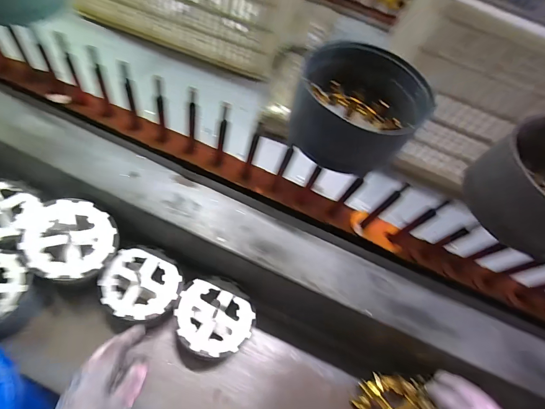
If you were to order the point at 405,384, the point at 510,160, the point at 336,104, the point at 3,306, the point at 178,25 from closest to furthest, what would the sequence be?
1. the point at 510,160
2. the point at 336,104
3. the point at 3,306
4. the point at 405,384
5. the point at 178,25

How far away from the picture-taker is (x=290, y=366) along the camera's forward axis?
59.5 centimetres

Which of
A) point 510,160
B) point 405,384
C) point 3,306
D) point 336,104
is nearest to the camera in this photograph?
point 510,160

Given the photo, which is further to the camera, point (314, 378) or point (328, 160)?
point (314, 378)

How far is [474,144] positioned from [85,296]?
0.711 m

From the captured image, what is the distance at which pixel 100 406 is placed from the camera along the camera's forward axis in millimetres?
301

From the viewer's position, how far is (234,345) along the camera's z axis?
1.658 feet

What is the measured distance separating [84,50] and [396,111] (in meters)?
0.431

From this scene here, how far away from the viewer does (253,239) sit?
495 mm

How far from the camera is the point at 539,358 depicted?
20.13 inches

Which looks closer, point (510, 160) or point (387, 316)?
point (510, 160)

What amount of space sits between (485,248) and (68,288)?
675 mm

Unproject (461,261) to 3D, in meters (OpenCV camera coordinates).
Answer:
(0.295, 0.091, 0.533)

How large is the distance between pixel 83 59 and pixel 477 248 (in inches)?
25.77

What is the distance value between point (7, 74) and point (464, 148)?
0.811 metres

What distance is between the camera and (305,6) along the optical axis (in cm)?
77.8

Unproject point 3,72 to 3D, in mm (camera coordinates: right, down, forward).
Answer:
(-488, -238, 513)

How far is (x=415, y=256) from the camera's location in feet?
1.707

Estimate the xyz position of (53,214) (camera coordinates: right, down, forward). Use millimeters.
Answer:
(-353, 16, 466)

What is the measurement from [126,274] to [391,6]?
921 mm

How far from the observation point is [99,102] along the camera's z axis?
0.506 metres

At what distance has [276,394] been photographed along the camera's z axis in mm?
575
